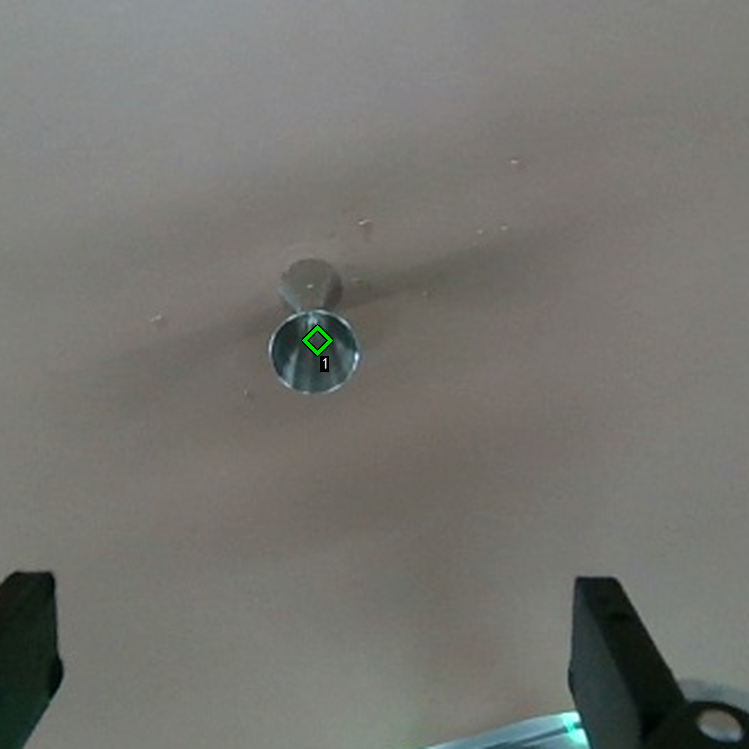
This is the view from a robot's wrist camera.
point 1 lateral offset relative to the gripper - Left by 21 mm.
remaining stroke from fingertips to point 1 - 311 mm.
